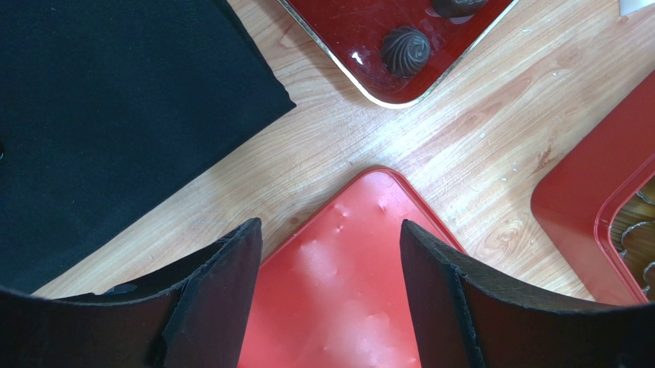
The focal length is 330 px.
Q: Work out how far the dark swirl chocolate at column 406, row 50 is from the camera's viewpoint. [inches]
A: Roughly 7.5 in from the viewpoint.
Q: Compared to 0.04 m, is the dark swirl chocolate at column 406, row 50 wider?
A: no
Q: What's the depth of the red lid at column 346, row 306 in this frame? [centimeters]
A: Roughly 24.5 cm from the viewpoint.
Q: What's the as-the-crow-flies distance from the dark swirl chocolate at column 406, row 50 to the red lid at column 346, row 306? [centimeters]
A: Straight line: 17.9 cm.
